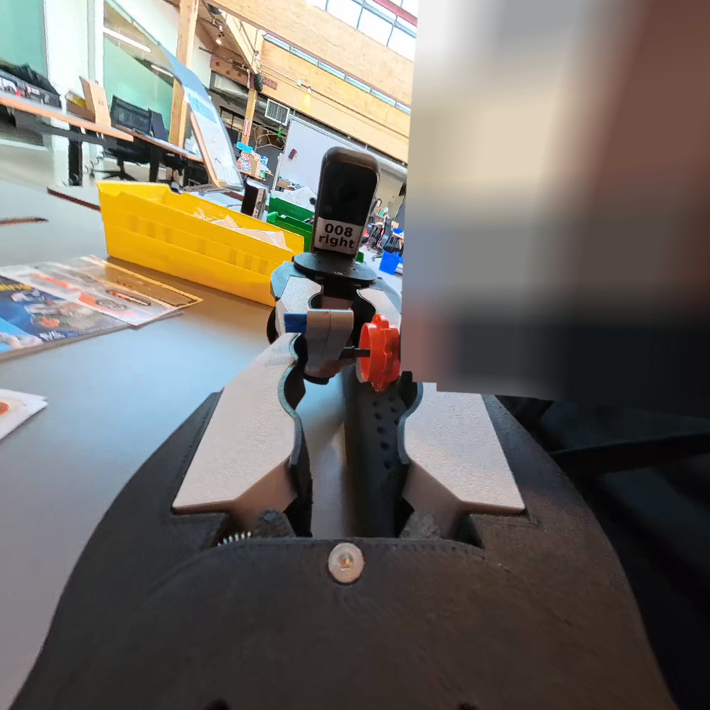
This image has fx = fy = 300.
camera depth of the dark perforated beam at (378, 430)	0.296 metres
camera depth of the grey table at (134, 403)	0.240 metres
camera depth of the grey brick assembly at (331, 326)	0.122 metres
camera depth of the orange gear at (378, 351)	0.134 metres
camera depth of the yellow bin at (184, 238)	0.447 metres
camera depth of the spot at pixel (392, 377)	0.140 metres
